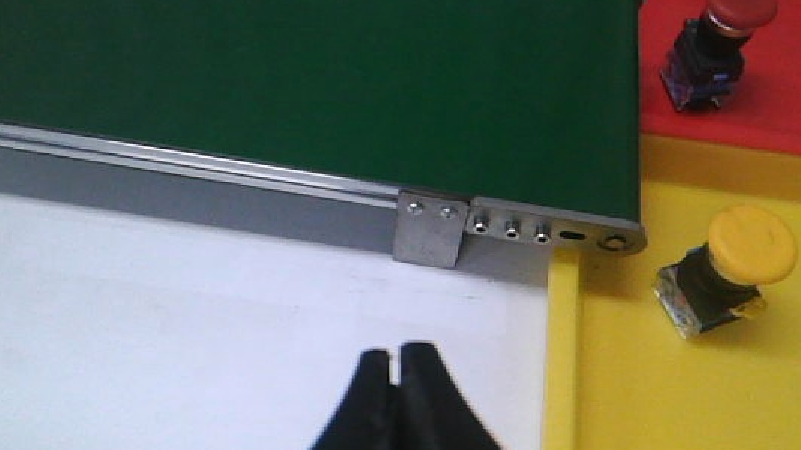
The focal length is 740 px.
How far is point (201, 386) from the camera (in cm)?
35.8
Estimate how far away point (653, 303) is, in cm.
38.9
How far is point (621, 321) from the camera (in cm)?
38.3
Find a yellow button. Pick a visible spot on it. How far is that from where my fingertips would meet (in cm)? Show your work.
Where the fingertips would meet: pixel (411, 405), depth ≈ 11.7 cm
Yellow button: pixel (752, 243), depth ≈ 32.5 cm
Ahead = object depth - fingertip depth = 32.5 - 11.7 = 20.8 cm
Right of the fingertips ≈ 15.4 cm
Down from the fingertips ≈ -1.4 cm
Total distance = √(ahead² + right² + down²) = √(20.8² + 15.4² + (-1.4)²) = 25.9 cm
